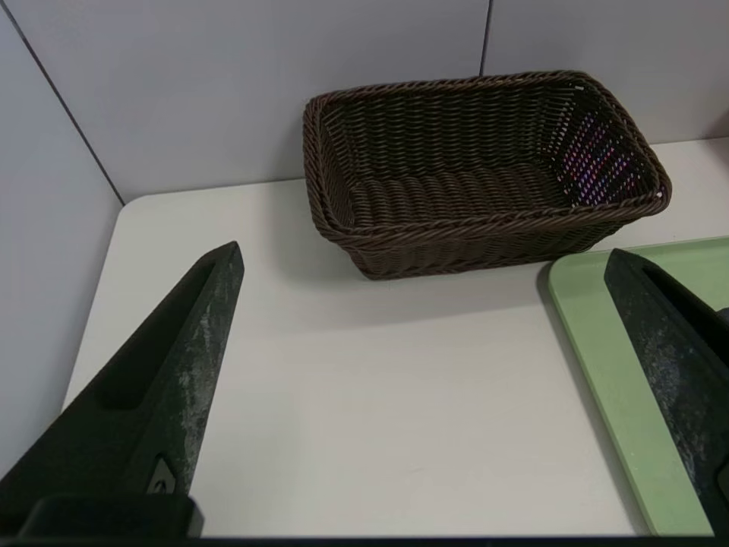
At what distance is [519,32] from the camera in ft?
1.510

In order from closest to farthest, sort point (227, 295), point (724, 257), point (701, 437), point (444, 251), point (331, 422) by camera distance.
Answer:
point (701, 437) → point (227, 295) → point (331, 422) → point (444, 251) → point (724, 257)

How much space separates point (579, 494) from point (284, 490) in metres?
0.210

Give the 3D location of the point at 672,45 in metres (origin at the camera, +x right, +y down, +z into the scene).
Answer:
(0.315, -0.232, 0.484)

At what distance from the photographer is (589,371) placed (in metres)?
0.385

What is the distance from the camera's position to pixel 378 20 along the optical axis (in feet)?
1.449

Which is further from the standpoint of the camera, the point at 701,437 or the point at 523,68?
the point at 523,68

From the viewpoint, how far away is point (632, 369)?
39.2 centimetres

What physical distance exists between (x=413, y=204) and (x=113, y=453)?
469 millimetres

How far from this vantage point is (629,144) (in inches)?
16.85

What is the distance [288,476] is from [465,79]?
402 mm

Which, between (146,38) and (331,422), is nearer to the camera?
(331,422)

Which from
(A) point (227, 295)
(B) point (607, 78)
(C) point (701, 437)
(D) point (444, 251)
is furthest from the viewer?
(B) point (607, 78)

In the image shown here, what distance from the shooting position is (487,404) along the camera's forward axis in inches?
15.17

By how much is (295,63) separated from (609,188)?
1.048 ft

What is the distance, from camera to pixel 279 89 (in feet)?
1.588

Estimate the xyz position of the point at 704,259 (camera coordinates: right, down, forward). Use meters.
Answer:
(0.332, -0.014, 0.461)

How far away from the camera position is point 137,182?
0.550 m

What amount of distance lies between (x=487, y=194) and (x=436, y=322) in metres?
0.170

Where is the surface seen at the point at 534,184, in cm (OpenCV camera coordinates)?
(18.7, -9.6, 52.8)

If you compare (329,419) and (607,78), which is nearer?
(329,419)

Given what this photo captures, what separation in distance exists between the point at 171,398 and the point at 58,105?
488 mm

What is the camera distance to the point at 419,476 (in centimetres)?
35.3
